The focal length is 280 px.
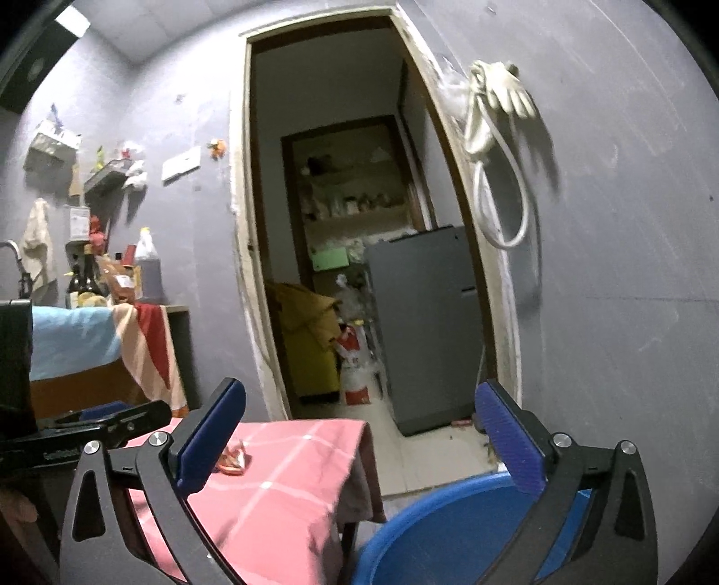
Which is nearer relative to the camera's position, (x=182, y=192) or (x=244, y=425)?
(x=244, y=425)

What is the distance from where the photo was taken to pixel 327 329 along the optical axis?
1681 mm

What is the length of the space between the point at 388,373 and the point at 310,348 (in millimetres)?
716

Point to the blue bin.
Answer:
(431, 540)

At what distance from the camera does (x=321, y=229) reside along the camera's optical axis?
2.00 meters

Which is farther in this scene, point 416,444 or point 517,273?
point 416,444

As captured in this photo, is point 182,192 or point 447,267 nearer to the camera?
point 182,192

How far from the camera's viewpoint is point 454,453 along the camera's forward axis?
905 mm

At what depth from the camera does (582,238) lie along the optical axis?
17.76 inches

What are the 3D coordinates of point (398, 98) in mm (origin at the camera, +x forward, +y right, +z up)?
(1729, 324, 1575)

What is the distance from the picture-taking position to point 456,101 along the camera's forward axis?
2.032 ft

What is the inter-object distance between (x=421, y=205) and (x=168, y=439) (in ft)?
6.64

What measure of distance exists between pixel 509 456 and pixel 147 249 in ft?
2.87

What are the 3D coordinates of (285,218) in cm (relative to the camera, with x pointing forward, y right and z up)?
(196.0, -53.4, 61.4)

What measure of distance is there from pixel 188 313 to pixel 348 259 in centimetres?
125.6

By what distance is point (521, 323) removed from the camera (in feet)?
2.31

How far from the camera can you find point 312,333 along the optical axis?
65.92 inches

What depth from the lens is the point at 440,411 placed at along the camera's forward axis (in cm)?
110.1
